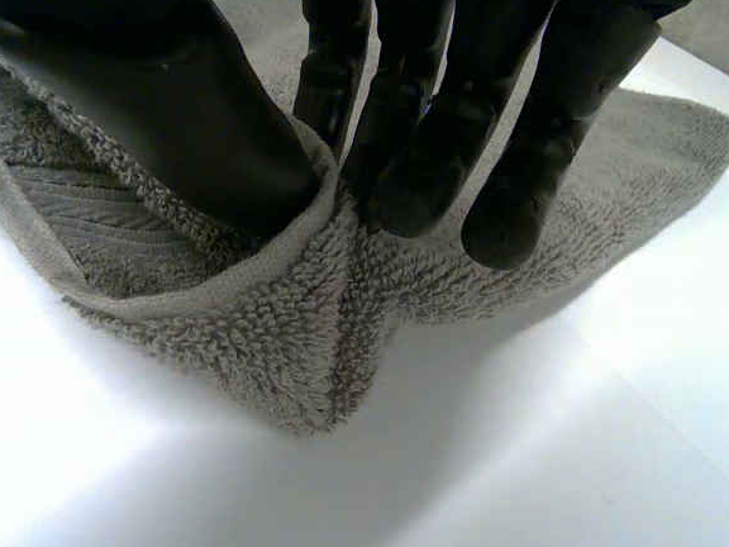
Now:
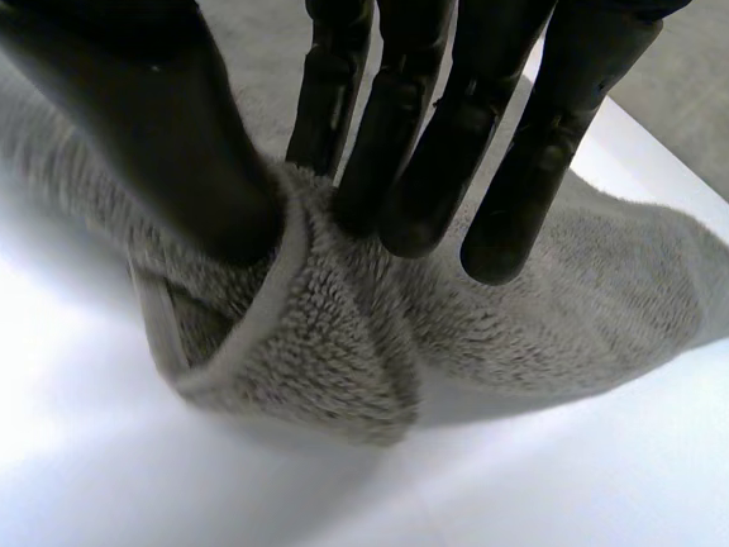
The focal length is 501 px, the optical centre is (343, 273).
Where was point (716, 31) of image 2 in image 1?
out of view
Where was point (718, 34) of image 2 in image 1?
out of view
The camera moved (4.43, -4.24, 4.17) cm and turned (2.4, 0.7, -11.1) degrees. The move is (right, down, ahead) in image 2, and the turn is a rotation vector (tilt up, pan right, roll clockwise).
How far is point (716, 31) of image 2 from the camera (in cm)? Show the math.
In image 1: out of view, so can't triangulate
Depth by eye ≈ 51.8 cm
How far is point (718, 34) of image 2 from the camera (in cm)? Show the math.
In image 1: out of view, so can't triangulate
Depth by eye ≈ 51.8 cm
